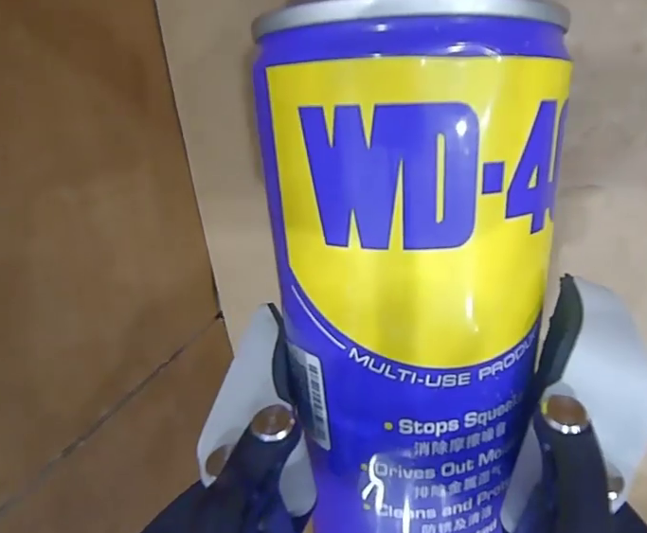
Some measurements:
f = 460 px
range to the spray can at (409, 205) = 7.2 cm.
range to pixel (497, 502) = 9.6 cm.
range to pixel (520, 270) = 8.0 cm.
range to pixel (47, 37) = 11.2 cm.
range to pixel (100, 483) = 12.0 cm.
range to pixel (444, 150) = 6.8 cm.
